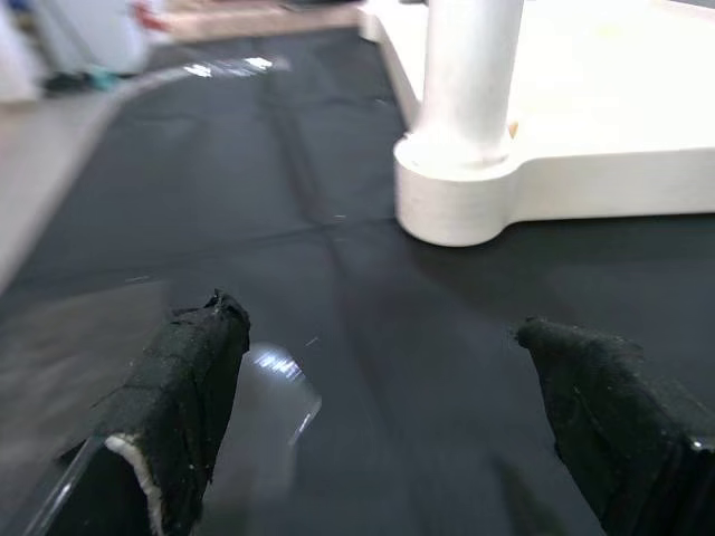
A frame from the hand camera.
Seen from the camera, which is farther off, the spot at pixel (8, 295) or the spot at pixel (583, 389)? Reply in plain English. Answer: The spot at pixel (8, 295), it's more distant.
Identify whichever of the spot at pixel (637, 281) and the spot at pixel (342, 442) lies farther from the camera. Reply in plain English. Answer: It would be the spot at pixel (637, 281).
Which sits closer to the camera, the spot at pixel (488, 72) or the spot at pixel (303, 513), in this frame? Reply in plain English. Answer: the spot at pixel (303, 513)
